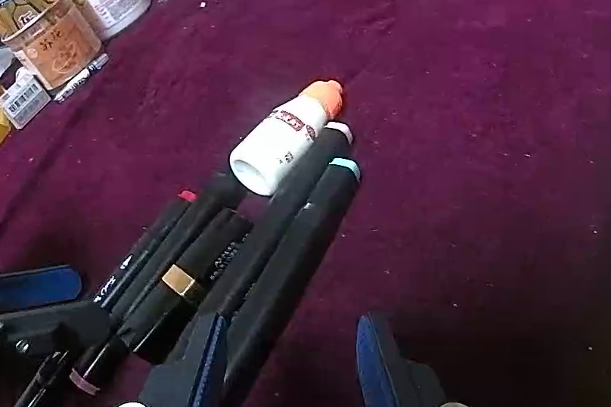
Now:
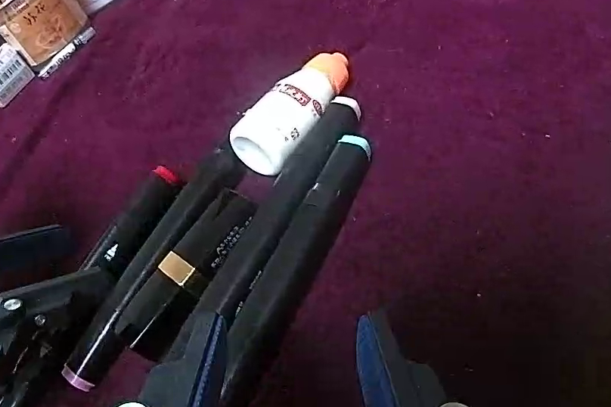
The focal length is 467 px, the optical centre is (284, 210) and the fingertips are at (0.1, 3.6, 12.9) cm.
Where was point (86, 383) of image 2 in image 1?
[92, 386]
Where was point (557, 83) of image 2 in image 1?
[541, 104]
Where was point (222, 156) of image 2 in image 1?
[223, 179]
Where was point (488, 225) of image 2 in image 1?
[469, 240]
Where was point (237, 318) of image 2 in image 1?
[233, 325]
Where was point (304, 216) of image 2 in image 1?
[295, 233]
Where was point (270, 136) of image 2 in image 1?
[266, 159]
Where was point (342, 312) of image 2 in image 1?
[330, 323]
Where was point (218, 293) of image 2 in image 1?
[215, 302]
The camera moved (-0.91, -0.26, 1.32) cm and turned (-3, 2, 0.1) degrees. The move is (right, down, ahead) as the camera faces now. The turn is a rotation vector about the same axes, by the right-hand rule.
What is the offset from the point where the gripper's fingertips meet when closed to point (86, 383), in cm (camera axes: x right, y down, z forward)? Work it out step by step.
Match in image 1: (92, 386)
Lens distortion: too large to triangulate
Depth ≈ 16.7 cm
Right of the camera ≈ -8.0 cm
Down from the camera ≈ 7.0 cm
Offset = (right, down, depth) - fingertips = (-8.0, 7.0, 16.7) - (0.1, 3.6, 12.9) = (-8.1, 3.4, 3.8) cm
Is that point where the fingertips would close? no
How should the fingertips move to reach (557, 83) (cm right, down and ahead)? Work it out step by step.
Match in image 1: (541, 104)
Lens distortion: too large to triangulate
Depth ≈ 17.6 cm
Right of the camera ≈ 12.1 cm
Down from the camera ≈ -5.6 cm
Offset = (right, down, depth) - fingertips = (12.1, -5.6, 17.6) - (0.1, 3.6, 12.9) = (12.0, -9.2, 4.7) cm
Is that point where the fingertips would close? no
